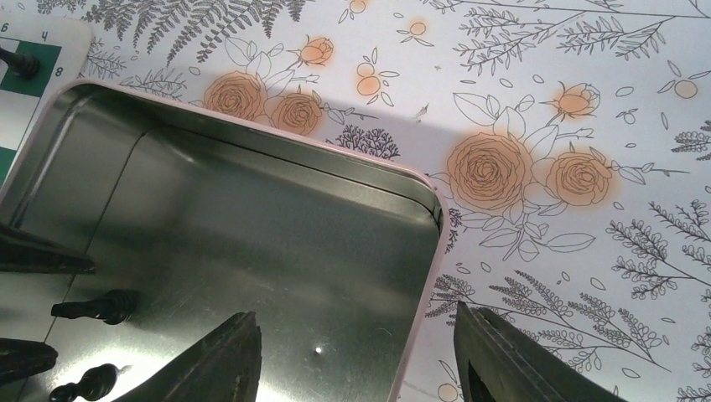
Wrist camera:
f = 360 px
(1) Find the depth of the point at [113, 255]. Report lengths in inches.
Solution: 7.6 in
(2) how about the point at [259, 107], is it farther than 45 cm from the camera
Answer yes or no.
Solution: No
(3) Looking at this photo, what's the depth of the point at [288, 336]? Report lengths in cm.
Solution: 17.1 cm
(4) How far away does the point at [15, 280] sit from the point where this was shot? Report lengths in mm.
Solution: 184 mm
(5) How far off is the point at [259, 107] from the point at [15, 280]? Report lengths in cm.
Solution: 15.4 cm
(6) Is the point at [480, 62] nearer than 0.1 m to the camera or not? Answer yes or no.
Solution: No
